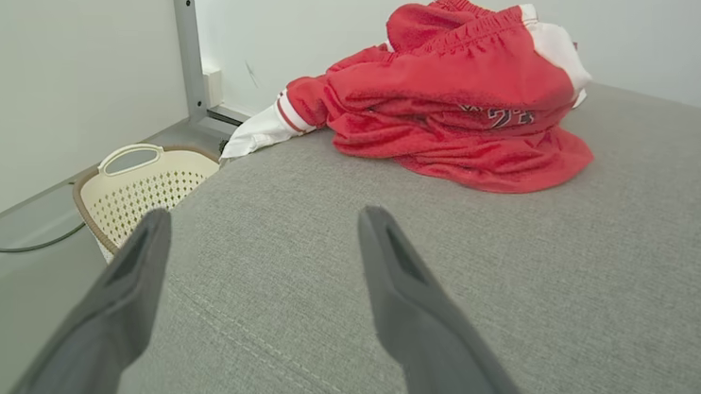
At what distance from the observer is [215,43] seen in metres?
1.039

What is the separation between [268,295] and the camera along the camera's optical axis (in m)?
0.283

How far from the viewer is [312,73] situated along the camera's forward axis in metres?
0.941

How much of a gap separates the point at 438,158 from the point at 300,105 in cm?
13.0

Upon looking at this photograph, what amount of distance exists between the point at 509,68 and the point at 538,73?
19mm

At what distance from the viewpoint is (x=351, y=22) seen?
2.801 ft

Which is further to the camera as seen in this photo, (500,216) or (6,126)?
(6,126)

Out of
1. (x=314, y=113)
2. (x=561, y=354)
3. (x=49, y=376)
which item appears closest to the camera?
(x=49, y=376)

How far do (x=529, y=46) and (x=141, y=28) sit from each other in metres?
0.755

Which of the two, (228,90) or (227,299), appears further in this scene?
(228,90)

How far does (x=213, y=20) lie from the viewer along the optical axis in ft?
3.315

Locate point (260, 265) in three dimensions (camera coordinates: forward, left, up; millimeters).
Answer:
(300, 59, -45)

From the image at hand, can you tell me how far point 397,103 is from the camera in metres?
0.360

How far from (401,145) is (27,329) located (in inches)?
24.98

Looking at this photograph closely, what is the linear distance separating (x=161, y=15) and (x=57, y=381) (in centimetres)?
96.9

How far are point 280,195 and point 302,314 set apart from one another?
0.362 ft

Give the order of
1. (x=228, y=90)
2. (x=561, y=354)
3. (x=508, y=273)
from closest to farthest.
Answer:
(x=561, y=354)
(x=508, y=273)
(x=228, y=90)

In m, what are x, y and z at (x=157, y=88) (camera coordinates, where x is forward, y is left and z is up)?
(0.924, 0.407, 0.234)

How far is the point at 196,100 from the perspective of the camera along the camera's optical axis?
1.032 m

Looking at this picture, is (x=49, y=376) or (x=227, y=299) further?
(x=227, y=299)

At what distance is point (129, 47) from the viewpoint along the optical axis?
831 millimetres

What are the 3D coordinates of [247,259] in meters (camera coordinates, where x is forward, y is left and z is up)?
(0.305, 0.070, -0.043)

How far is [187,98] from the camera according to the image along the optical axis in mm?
1020
